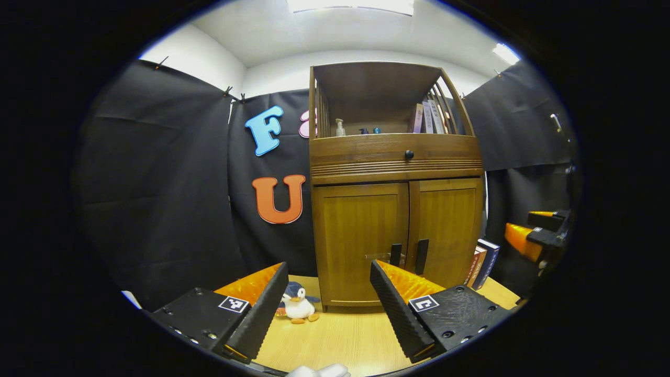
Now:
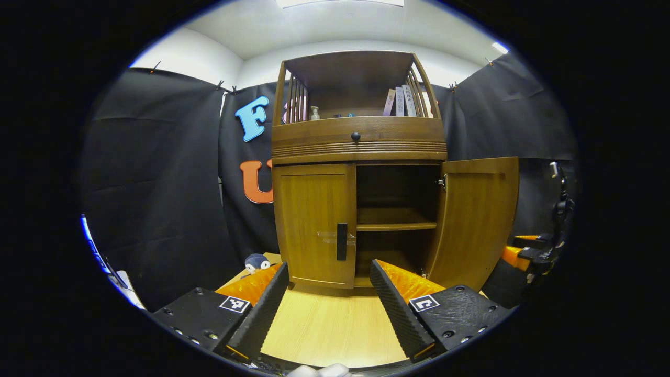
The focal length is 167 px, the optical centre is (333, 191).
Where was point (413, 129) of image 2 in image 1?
[456, 147]
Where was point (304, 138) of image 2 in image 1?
[351, 155]
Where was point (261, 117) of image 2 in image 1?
[276, 129]
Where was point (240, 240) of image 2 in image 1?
[254, 264]
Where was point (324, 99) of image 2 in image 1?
[346, 112]
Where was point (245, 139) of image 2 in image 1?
[257, 153]
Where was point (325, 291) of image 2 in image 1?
[362, 312]
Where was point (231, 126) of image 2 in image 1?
[241, 138]
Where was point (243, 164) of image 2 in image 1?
[256, 181]
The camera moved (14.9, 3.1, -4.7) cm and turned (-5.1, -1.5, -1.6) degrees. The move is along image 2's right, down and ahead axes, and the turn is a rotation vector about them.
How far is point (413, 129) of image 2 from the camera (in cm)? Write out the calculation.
Same point in image 1: (456, 147)
Lens distortion: too large to triangulate
Depth by eye ≈ 41.1 cm
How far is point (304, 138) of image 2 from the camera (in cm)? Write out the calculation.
Same point in image 1: (351, 155)
Lens distortion: too large to triangulate
Depth by eye ≈ 47.2 cm
